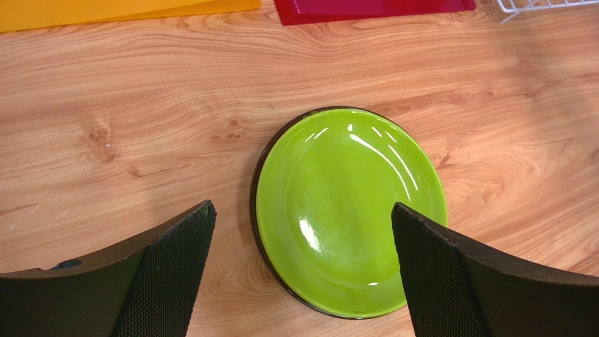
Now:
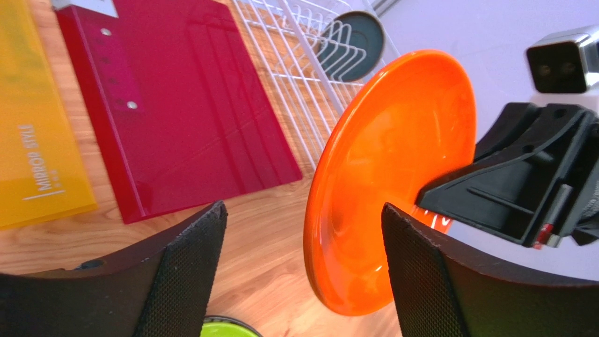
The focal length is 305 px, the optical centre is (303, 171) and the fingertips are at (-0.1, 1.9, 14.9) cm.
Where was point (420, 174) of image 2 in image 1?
out of view
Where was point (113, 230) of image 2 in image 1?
[274, 29]
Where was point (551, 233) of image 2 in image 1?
out of view
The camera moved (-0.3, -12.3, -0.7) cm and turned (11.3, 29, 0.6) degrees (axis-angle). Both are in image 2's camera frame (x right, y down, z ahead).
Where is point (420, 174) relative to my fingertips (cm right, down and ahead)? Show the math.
In image 1: out of view, so can't triangulate
Depth: about 20.4 cm
Right of the camera = (x - centre x) * depth / focal length = (420 - 303) * 20.4 / 305 = 7.8 cm
Down from the camera = (y - centre y) * depth / focal length = (174 - 171) * 20.4 / 305 = 0.2 cm
From the fingertips = (right, down, depth) - fingertips = (7.8, 0.2, 20.4) - (-0.1, 1.9, 14.9) = (7.9, -1.7, 5.5) cm
Between the fingers? no
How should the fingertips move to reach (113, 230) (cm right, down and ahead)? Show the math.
In image 1: (274, 29)
Lens distortion: small
With the camera's turn undone = (274, 29) rotated by (-11.3, -29, -0.6) degrees = (102, 79)
Shift in y = 79 - 230 = -151 px
Pixels from centre = 79 - 171 = -92 px
Depth = (focal length * move down - pixels from centre * move ahead) / shift = (305 * (-12.3) - (-92) * (-0.7)) / (-151) = (-3751.5 - 64.4) / (-151) = -3815.9 / (-151) = 25.3 cm
Right of the camera: about -16.0 cm
Down from the camera: about 5.0 cm
From the fingertips = (right, down, depth) - fingertips = (-16.0, 5.0, 25.3) - (-0.1, 1.9, 14.9) = (-15.9, 3.1, 10.4) cm
Between the fingers? no
